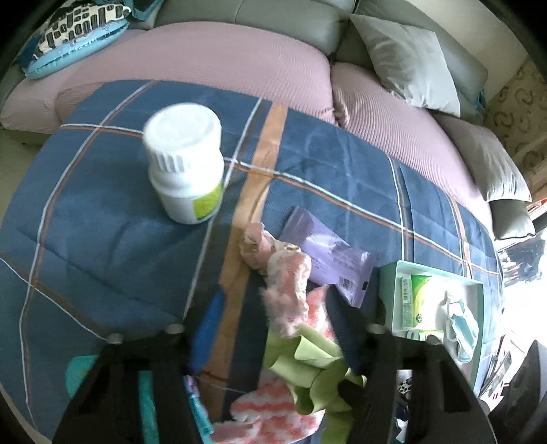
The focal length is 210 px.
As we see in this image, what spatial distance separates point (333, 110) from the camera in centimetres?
37.2

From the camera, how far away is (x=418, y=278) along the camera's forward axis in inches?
7.81

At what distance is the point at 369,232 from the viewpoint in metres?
0.230

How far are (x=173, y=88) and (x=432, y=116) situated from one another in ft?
2.757

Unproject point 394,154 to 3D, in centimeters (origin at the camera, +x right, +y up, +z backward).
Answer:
(24.6, 16.3, -35.0)

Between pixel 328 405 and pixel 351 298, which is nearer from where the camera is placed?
pixel 328 405

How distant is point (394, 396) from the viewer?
42mm

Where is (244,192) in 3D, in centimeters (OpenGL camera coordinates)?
(-2.7, 4.3, -20.5)

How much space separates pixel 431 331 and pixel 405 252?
0.375ft

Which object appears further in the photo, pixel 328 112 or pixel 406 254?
pixel 328 112

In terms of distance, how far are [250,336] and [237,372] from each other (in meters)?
0.035

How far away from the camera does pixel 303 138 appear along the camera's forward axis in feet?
0.834

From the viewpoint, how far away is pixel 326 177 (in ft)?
0.780

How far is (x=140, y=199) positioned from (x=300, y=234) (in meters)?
0.159

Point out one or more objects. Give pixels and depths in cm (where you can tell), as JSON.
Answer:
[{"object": "grey cushion", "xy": [406, 61]}, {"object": "white pill bottle", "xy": [184, 164], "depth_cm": 11.0}, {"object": "black-and-white patterned cushion", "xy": [79, 27]}]

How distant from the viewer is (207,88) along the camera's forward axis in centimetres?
25.8

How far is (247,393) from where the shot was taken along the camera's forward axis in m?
0.124

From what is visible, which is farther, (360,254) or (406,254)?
(406,254)
